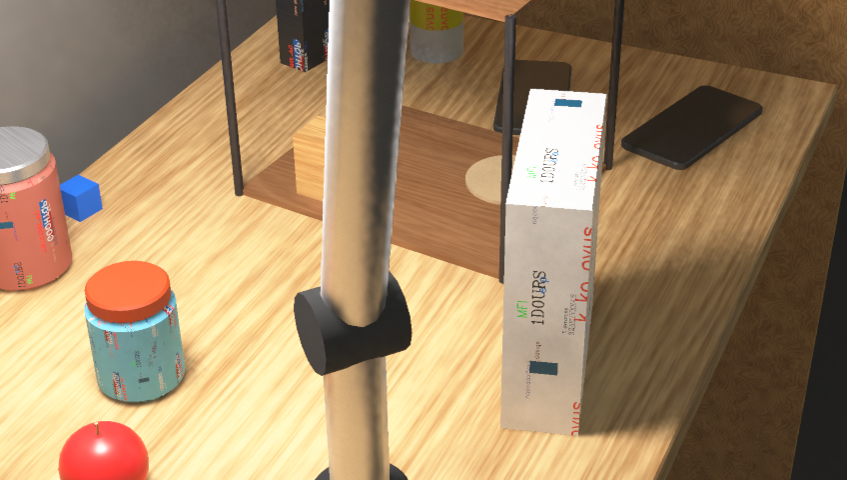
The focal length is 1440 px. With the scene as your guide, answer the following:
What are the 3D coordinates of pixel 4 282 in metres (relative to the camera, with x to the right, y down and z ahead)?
(-0.361, 0.037, 1.240)

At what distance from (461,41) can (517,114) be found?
0.16 m

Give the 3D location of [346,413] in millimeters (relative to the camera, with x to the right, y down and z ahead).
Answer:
(-50, 112, 932)

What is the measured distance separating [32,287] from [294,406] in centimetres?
28.3

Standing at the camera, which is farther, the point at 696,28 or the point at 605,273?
the point at 696,28

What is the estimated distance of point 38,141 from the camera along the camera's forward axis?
122.0cm

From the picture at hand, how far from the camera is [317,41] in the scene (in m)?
1.58

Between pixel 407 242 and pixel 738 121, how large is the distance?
15.61 inches

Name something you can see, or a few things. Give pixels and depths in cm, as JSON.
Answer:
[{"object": "phone", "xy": [691, 127], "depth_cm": 145.8}, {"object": "jar", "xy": [134, 331], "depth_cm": 108.2}]

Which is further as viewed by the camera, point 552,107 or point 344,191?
point 552,107

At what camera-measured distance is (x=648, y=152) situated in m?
1.42

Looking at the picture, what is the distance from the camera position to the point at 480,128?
1466 mm

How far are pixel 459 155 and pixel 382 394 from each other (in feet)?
1.72

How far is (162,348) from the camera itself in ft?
3.62

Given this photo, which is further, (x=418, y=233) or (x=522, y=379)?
(x=418, y=233)

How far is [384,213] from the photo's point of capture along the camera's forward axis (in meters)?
0.83

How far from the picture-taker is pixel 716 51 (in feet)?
5.62

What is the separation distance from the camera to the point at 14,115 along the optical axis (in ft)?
4.58
